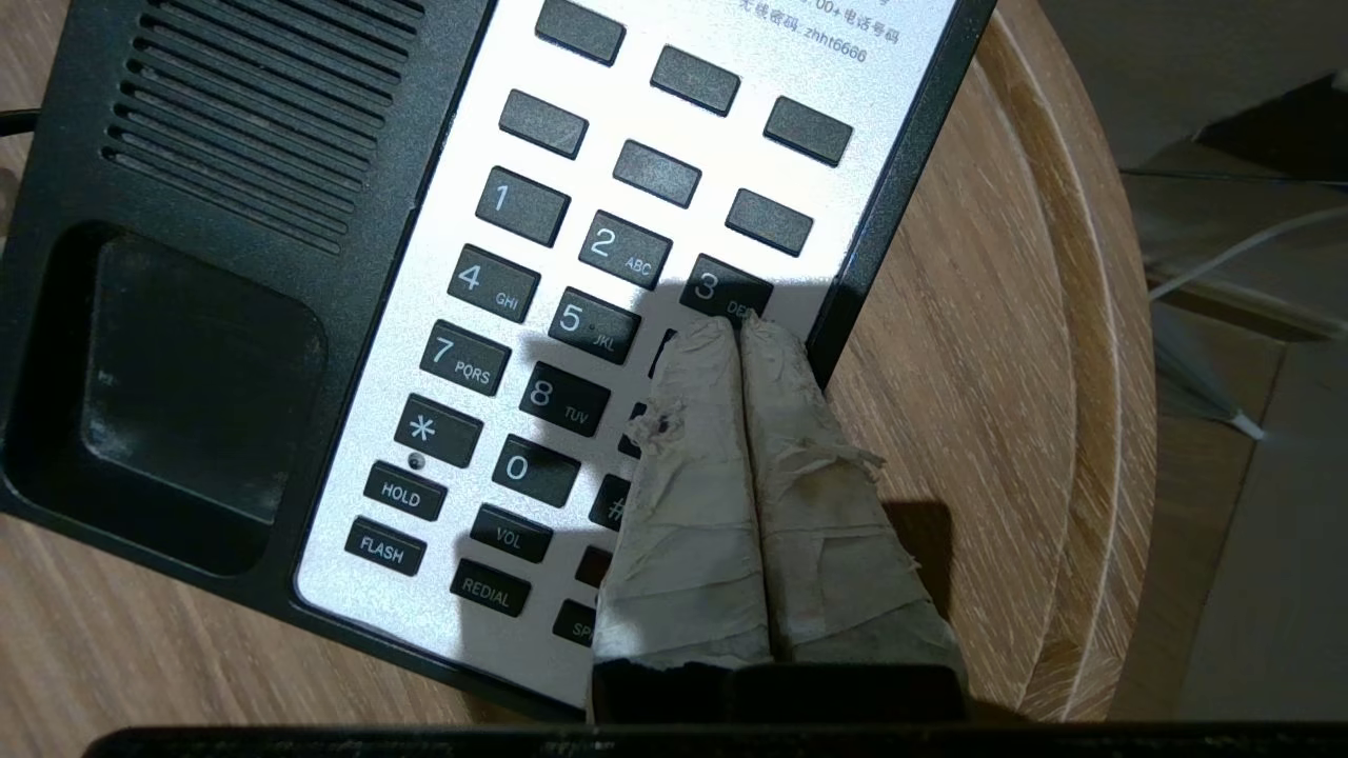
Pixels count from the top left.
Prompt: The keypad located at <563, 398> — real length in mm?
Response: 15mm.

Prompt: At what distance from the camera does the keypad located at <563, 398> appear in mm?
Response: 129mm.

